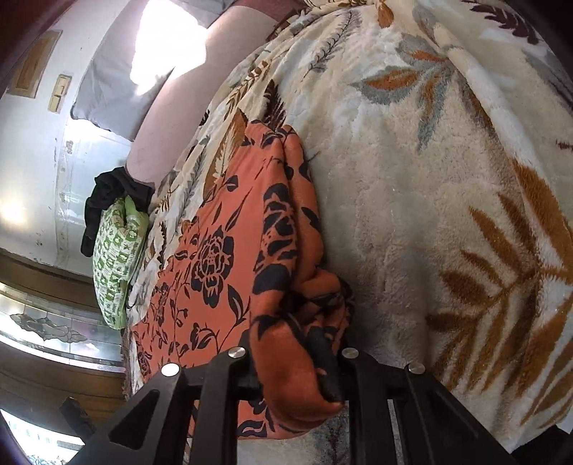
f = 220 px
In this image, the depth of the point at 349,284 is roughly 12 cm.
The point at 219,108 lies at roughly 42 cm from the camera.
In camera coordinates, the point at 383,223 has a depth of 12 cm.
